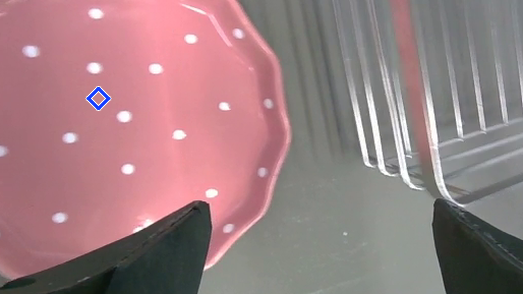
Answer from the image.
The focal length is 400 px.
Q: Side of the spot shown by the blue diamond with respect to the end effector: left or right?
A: left
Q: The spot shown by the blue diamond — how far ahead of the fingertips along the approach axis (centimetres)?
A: 9.5
